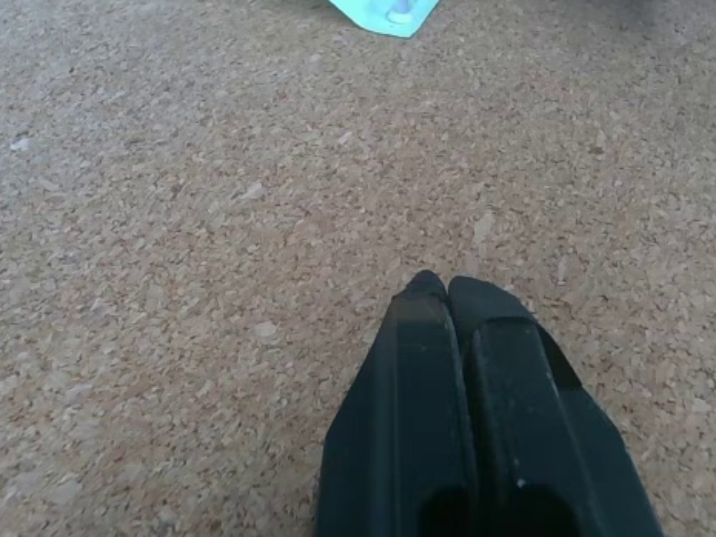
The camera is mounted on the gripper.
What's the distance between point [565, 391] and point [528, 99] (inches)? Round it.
4 in
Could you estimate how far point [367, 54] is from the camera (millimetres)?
161 mm
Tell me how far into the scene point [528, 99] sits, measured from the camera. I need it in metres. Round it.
0.14 m
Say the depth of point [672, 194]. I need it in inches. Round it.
5 in
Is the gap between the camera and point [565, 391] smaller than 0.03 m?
nope
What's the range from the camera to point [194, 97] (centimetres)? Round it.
15 cm
